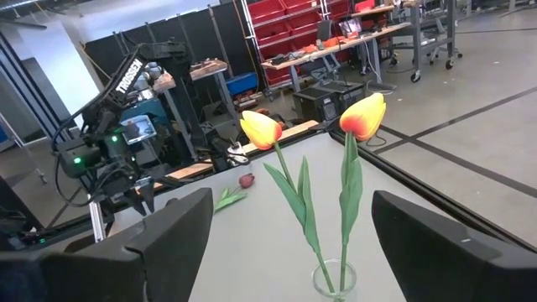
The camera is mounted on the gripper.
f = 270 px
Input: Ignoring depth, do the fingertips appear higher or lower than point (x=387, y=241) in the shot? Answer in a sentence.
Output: In the shot, the fingertips appear higher than point (x=387, y=241).
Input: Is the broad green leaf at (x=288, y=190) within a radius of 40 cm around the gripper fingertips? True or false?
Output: true
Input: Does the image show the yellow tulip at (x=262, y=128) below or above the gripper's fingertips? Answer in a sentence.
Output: In the image, the yellow tulip at (x=262, y=128) is above the gripper's fingertips.
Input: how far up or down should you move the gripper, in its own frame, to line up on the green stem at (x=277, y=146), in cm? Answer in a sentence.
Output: The up/down move of the end effector in its own frame that lines it up with the green stem at (x=277, y=146) is 4.1 cm down.
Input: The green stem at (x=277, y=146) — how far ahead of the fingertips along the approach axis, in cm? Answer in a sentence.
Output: In the gripper's forward direction, the gap from the tips to the green stem at (x=277, y=146) measures 17.9 cm.
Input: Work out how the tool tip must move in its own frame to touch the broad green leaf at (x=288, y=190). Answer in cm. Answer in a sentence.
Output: In the gripper frame, the offset from the fingertips to the broad green leaf at (x=288, y=190) is 0.8 cm to the right, 8.2 cm down and 15.8 cm forward.
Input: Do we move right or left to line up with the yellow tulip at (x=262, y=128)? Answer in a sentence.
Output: Compared with the jaws, the yellow tulip at (x=262, y=128) is off to the left.
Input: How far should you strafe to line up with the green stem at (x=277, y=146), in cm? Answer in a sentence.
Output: The left-right offset of the green stem at (x=277, y=146) with respect to the end effector is 0.3 cm to the left.
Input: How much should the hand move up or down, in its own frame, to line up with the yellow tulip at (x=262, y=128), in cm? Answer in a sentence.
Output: For the arm to point straight at the yellow tulip at (x=262, y=128), its up/down shift in the gripper's frame is 2.1 cm down.
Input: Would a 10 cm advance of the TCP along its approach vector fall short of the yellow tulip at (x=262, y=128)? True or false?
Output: true
